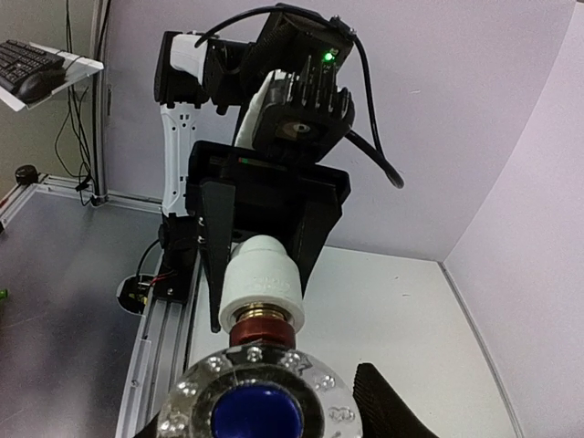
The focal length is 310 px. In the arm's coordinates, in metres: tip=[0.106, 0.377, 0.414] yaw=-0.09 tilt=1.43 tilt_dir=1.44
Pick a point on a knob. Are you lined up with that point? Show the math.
Knob: pixel (257, 401)
Going straight down, the gripper lands at: (292, 377)
Gap right in the image ~ -0.014 m
Gap up in the image ~ -0.017 m
Image right, in the arm's axes = (cos(yaw), sin(yaw)) = (cos(-0.09), sin(-0.09)) = (0.996, -0.090)
Image up, in the arm's axes = (-sin(yaw), cos(yaw)) = (0.090, 0.996)
Move = gap right * image right + gap up * image up = -0.014 * (0.996, -0.090) + (-0.017) * (0.090, 0.996) = (-0.015, -0.016) m
Goal = tip + move = (0.106, 0.377) + (-0.015, -0.016) = (0.091, 0.361) m
Distance to move = sqrt((-0.015)**2 + (-0.016)**2) = 0.022 m
Lined up (within 0.02 m)? 0.022 >= 0.02, so no
